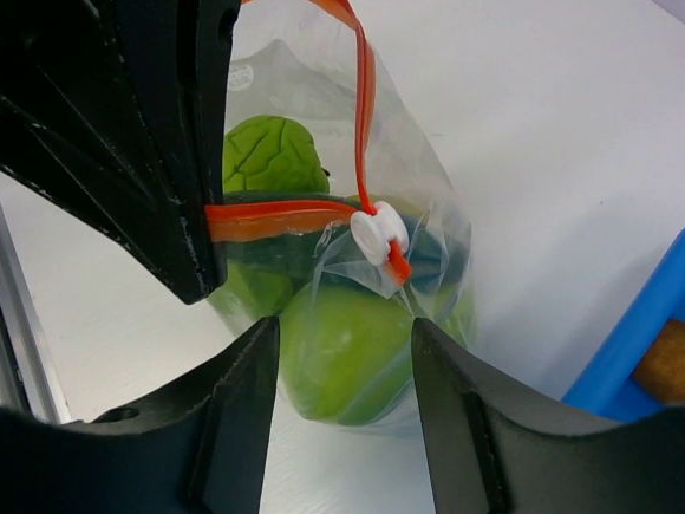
Can you tell how far the point at 17,281 is from the camera? Use millimetres. Roughly is fine.
406 mm
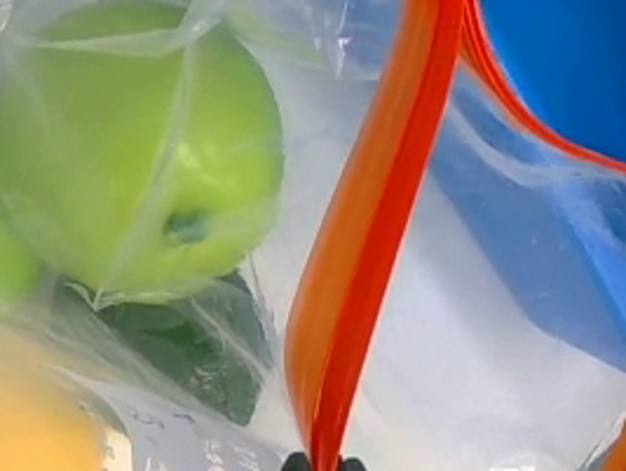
Can you tell how far the point at 472,343 is from the camera? Use millimetres. Roughly is fine.
472 mm
